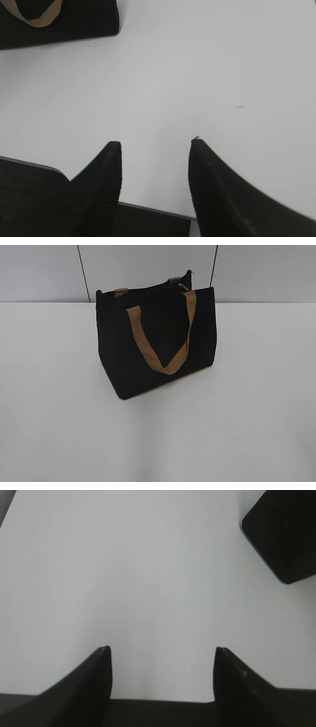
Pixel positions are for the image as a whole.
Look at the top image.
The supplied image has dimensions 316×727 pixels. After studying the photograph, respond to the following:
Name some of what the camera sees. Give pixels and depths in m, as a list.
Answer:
- bag (65, 22): 0.434 m

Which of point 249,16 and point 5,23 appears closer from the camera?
point 5,23

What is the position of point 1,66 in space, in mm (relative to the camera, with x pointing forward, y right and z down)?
(421, -272, -74)

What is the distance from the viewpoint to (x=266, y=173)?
34.1 centimetres

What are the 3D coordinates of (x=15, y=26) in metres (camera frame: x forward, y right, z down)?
(0.417, -0.246, -0.142)

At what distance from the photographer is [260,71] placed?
1.465 ft

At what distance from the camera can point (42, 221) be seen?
6.1 cm

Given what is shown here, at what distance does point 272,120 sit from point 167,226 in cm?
23.0

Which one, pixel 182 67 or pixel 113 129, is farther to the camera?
pixel 182 67

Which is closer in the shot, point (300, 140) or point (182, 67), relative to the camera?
point (300, 140)

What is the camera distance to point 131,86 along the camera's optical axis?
41.3cm

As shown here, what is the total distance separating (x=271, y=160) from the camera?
0.352 metres

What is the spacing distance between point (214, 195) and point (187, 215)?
0.818 ft

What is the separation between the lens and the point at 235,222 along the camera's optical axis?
6.0cm

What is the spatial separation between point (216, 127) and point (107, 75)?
20.4cm

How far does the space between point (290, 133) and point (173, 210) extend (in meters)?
0.218

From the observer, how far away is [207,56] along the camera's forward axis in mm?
463

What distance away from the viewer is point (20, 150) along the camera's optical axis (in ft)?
1.114
